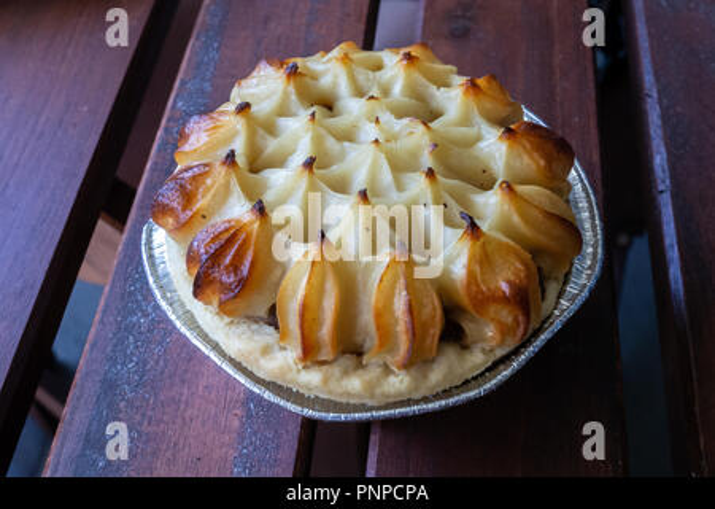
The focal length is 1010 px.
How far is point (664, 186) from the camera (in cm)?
33.8
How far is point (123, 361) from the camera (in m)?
0.305
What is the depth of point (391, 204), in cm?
27.4
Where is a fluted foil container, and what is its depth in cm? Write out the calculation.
Location: (399, 407)
Edge pixels: (202, 350), (587, 296)
Apparent span = sqrt((587 - 202)^2 + (350 - 296)^2) = 389 px
Physical span: about 10.8 cm
Distance from the camera = focal length * physical span / apparent span = 1010 * 10.8 / 389 = 28.0 cm
